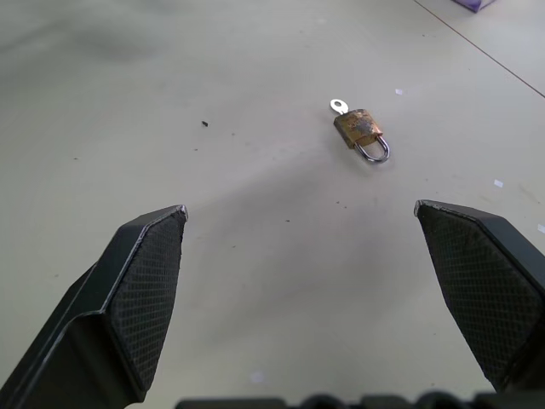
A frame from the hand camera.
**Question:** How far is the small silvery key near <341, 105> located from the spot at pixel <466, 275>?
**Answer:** 0.155 m

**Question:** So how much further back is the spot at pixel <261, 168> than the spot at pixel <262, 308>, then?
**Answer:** 0.055 m

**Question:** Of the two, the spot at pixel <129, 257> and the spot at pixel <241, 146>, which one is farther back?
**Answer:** the spot at pixel <241, 146>

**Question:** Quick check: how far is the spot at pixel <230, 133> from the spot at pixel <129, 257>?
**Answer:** 0.142 m

